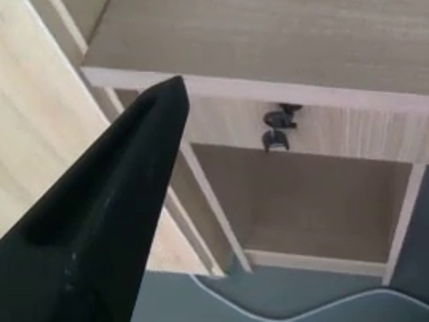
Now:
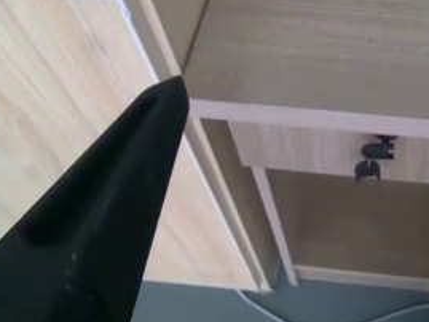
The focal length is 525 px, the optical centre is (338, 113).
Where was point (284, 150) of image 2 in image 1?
[200, 122]
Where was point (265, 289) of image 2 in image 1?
[218, 274]
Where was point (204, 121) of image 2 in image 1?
[118, 92]
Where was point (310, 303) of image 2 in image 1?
[263, 288]
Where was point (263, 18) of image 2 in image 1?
out of view
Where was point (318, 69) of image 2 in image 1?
[219, 39]
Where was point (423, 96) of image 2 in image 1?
[318, 64]
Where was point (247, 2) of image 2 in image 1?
out of view
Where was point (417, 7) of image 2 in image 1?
out of view
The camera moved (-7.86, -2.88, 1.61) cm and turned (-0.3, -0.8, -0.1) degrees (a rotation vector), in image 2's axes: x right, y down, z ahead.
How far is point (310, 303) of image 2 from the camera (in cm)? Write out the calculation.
Match in image 1: (263, 288)
Lens distortion: small
With the camera's turn undone = (263, 288) rotated by (0.3, 0.8, 0.1) degrees = (270, 284)
Shift in x = 270 - 310 = -40 px
Pixels from centre = 270 - 338 = -68 px
Depth = (focal length * move right - pixels from centre * move ahead) / shift = (525 * (-7.86) - (-68) * 1.61) / (-40) = (-4126.5 - (-109.48)) / (-40) = -4017.02 / (-40) = 100.4 cm
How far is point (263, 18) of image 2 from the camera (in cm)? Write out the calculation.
Match in image 1: out of view, so can't triangulate
Depth by eye: about 46.0 cm
